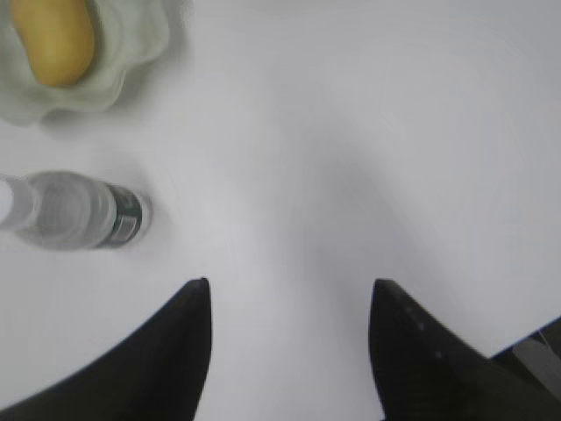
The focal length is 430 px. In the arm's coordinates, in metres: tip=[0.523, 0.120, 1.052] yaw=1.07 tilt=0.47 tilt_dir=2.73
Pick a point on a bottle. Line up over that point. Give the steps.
Bottle: pixel (55, 210)
Spot straight below the gripper: (298, 262)
Gap right in the image ≈ -0.154 m
Gap up in the image ≈ 0.040 m
Image right, in the arm's axes = (cos(yaw), sin(yaw)) = (cos(1.07), sin(1.07)) = (0.480, 0.877)
Image up, in the arm's axes = (-sin(yaw), cos(yaw)) = (-0.877, 0.480)
Move = gap right × image right + gap up × image up = -0.154 × (0.480, 0.877) + 0.040 × (-0.877, 0.480) = (-0.109, -0.116) m
Target = tip + move = (0.523, 0.120) + (-0.109, -0.116) = (0.414, 0.004) m
Length of the move = √((-0.109)² + (-0.116)²) = 0.159 m
Lined up before the move (within 0.02 m)? 0.159 ≥ 0.02, so no
